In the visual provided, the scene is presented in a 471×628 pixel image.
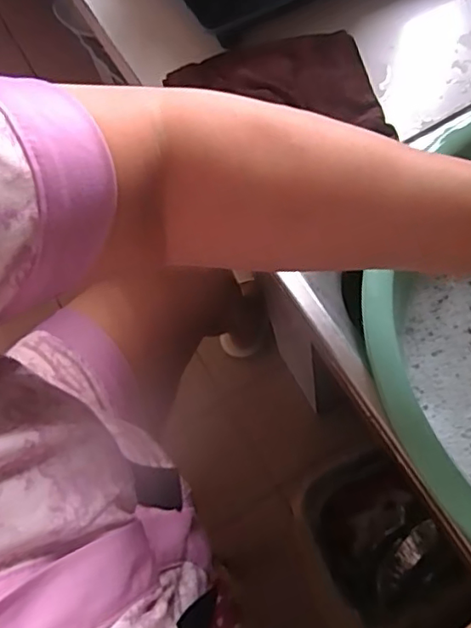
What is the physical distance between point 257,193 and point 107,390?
0.41m

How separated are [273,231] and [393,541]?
2.528 feet

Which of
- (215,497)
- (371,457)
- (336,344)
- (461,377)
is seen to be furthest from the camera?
(215,497)

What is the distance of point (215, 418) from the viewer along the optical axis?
4.013 ft

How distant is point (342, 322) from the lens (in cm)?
40.6

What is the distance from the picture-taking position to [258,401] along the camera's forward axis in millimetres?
1207

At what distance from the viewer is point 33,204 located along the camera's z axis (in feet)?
0.76

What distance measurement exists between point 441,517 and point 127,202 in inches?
9.97

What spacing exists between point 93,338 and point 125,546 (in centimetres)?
37.0

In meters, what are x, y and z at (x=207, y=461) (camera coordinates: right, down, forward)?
(-0.047, 0.285, 1.181)

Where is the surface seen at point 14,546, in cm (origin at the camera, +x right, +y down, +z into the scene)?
(-9.2, 9.8, 26.8)

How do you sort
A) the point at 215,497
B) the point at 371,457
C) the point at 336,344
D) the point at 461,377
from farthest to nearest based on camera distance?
the point at 215,497
the point at 371,457
the point at 461,377
the point at 336,344

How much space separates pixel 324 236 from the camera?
0.29 meters

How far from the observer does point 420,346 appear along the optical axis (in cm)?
46.6

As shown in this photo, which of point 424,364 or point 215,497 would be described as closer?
point 424,364

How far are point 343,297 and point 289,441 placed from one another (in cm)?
75.8

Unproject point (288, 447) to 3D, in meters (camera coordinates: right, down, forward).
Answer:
(0.111, 0.252, 1.130)

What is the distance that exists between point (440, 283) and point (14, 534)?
36.8 centimetres

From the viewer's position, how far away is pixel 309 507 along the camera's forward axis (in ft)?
2.87

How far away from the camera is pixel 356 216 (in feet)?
0.91

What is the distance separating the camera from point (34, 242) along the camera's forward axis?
0.780 feet

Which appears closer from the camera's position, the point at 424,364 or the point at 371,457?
the point at 424,364

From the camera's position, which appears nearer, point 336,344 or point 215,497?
point 336,344
